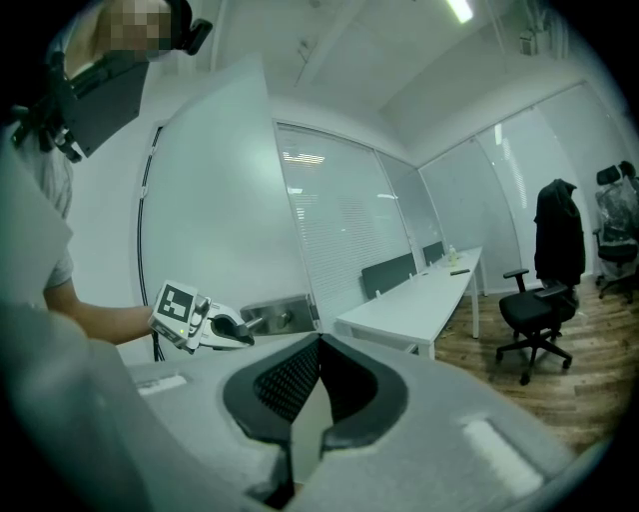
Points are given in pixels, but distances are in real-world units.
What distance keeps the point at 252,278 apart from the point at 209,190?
0.56 metres

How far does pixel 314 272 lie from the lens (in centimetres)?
93.7

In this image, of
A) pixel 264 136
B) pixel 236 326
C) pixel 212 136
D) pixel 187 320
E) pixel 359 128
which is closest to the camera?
pixel 187 320

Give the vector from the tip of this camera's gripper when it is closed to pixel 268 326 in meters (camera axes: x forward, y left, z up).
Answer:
(0.177, 0.105, -0.089)

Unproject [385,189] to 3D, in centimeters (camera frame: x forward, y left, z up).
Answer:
(150.0, -69.1, 74.1)

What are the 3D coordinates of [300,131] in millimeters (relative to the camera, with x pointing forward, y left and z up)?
(1115, 204, 1127)

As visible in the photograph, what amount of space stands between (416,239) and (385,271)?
786 millimetres

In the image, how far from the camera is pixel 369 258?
46.78 inches

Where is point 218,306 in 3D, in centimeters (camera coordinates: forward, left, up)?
(25.8, 20.9, -9.8)

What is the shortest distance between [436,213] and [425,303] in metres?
2.12

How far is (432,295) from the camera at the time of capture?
30.71 inches

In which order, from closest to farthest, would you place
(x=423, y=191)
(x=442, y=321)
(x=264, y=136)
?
(x=442, y=321) < (x=264, y=136) < (x=423, y=191)

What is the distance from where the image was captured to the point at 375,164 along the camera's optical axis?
1.53 meters

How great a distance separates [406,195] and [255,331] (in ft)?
6.89

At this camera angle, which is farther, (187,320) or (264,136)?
(264,136)

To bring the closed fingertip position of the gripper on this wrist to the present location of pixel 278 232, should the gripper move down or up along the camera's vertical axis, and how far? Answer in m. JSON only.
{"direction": "up", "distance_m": 0.199}

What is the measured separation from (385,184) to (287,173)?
3.708 ft

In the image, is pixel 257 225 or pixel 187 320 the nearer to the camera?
pixel 187 320

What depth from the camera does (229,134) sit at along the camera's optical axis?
777 mm

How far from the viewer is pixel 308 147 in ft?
3.64

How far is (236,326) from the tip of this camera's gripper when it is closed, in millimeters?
241

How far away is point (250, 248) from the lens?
772 mm

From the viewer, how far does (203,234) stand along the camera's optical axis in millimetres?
662

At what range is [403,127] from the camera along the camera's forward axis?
6.503 feet

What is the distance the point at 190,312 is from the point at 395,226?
1.64 meters

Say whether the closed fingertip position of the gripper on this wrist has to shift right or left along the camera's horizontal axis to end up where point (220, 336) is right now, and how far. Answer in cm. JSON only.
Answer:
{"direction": "left", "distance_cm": 18.4}

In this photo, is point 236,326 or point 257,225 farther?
point 257,225
